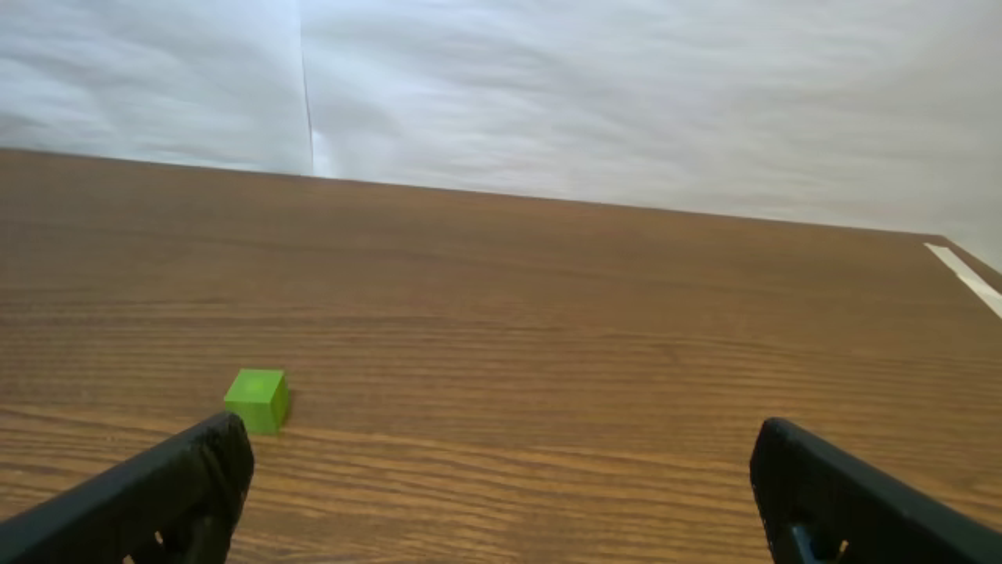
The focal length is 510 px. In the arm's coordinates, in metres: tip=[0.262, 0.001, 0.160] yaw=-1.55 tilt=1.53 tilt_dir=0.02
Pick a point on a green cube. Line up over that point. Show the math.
Green cube: pixel (255, 400)
Where the gripper would land: below the picture
Error right in the picture ≈ -0.132 m
Error up in the picture ≈ 0.150 m
Picture right, in the arm's axes = (cos(yaw), sin(yaw)) = (cos(-1.55), sin(-1.55)) = (0.021, -1.000)
Picture up, in the arm's axes = (-sin(yaw), cos(yaw)) = (1.000, 0.021)
Move = error right × picture right + error up × picture up = -0.132 × (0.021, -1.000) + 0.150 × (1.000, 0.021) = (0.147, 0.135) m
Goal = tip + move = (0.262, 0.001) + (0.147, 0.135) = (0.409, 0.136) m
Length of the move = √(0.147² + 0.135²) = 0.200 m
Already lined up (within 0.02 m)? 0.200 ≥ 0.02, so no
